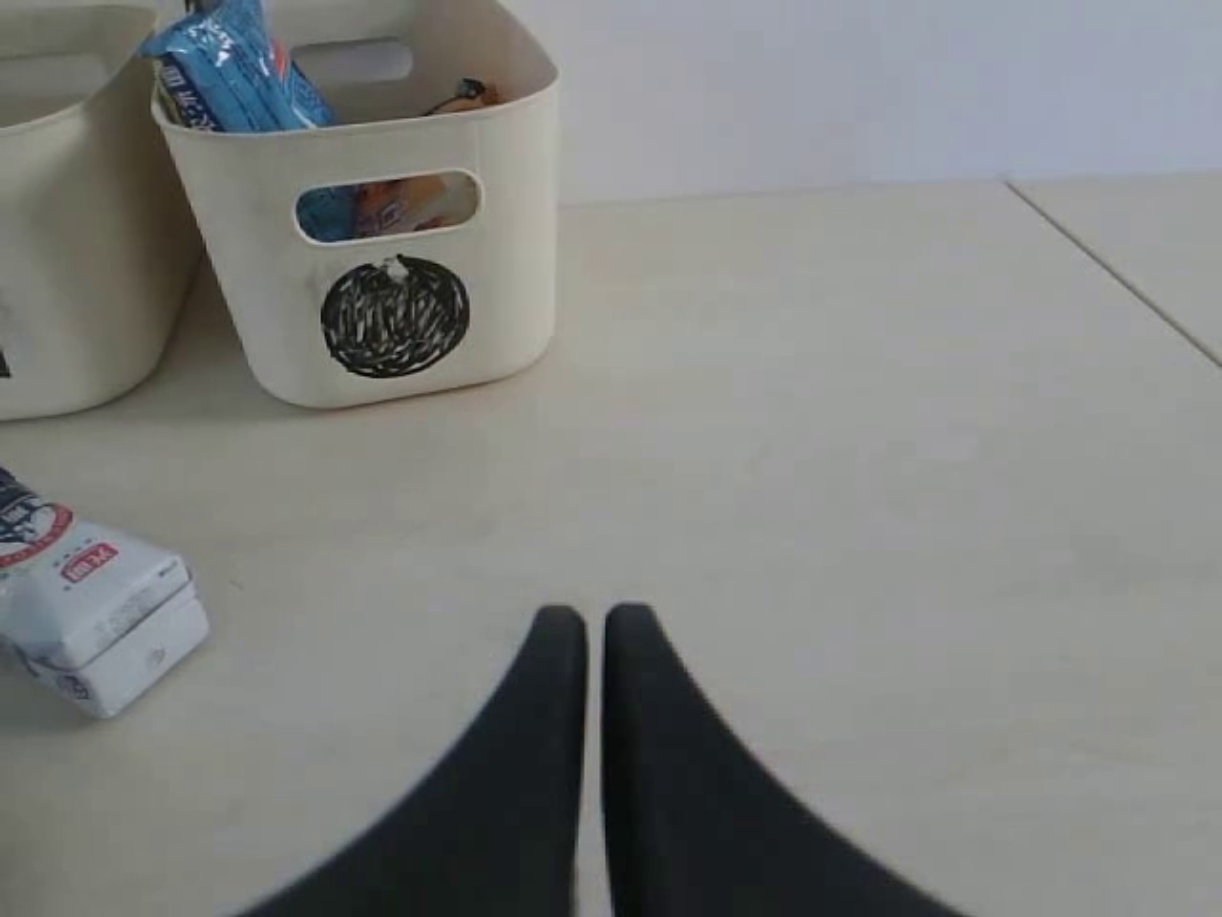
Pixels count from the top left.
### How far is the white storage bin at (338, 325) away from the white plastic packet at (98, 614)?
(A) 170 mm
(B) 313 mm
A

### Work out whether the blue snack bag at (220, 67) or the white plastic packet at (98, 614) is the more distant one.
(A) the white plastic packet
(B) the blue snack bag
B

